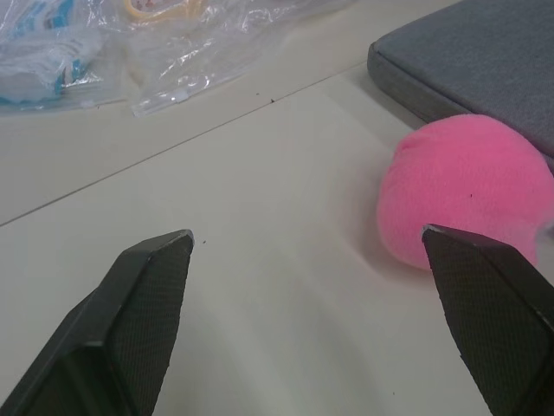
(1) Which is at less depth: pixel column 116, row 293 or pixel column 280, row 94?
Solution: pixel column 116, row 293
(2) Work out which of pixel column 404, row 113 and pixel column 130, row 282 is closer to the camera.
Solution: pixel column 130, row 282
(3) Need the closer of pixel column 368, row 373 and pixel column 379, row 110 to the camera.
Solution: pixel column 368, row 373
